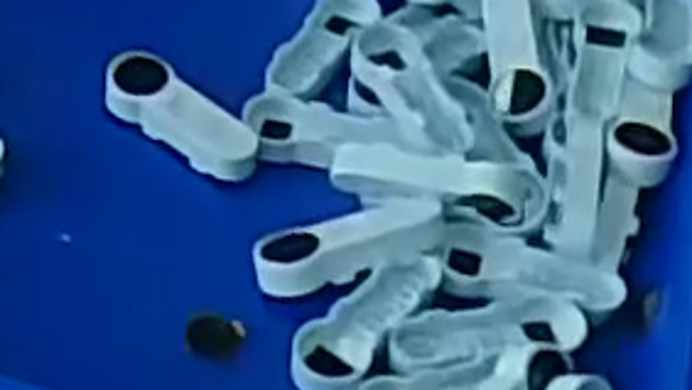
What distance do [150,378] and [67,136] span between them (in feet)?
0.275

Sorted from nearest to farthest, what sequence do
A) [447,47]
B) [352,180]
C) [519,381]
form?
[519,381] < [352,180] < [447,47]

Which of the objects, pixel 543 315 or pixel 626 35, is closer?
pixel 543 315

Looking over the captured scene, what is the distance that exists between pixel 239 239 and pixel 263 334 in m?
0.031

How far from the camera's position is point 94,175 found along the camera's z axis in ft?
1.368

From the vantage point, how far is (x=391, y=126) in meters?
0.424

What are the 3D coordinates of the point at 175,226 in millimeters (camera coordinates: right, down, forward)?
(-45, 8, 407)

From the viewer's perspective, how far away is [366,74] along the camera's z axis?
17.15 inches

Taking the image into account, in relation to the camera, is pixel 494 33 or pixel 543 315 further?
pixel 494 33

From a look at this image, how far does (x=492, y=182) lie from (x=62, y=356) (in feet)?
0.387

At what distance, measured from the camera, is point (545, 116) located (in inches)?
17.41

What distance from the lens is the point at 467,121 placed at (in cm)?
42.8

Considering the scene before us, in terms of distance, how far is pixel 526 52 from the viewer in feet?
1.492

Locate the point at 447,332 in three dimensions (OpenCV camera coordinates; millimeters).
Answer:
(25, 34, 386)

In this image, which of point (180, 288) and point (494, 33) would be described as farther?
point (494, 33)

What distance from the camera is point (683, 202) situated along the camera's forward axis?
42.2 centimetres

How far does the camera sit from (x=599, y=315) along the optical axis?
0.400 meters

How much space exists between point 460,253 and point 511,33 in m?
0.080

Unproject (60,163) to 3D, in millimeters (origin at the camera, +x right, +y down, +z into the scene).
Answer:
(-78, -9, 415)

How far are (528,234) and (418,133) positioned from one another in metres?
0.040

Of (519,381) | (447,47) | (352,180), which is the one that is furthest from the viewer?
(447,47)

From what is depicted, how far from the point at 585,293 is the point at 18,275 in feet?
0.480

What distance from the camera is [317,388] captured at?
372mm
